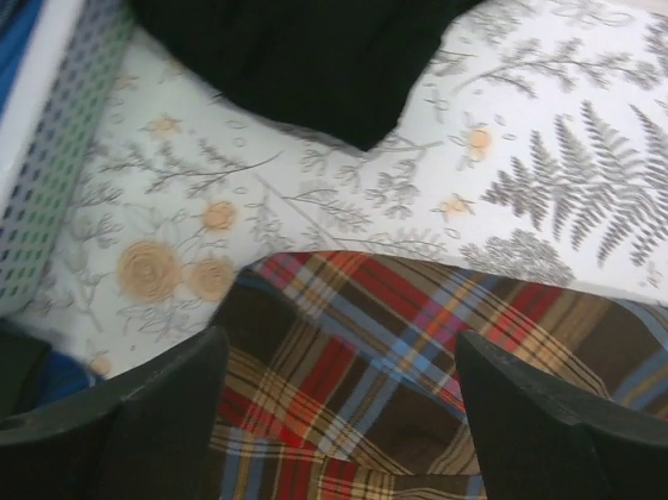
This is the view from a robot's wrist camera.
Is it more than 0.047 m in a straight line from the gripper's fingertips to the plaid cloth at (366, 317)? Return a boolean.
True
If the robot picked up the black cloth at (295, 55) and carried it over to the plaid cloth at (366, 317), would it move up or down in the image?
Down
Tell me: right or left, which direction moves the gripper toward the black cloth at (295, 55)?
Left
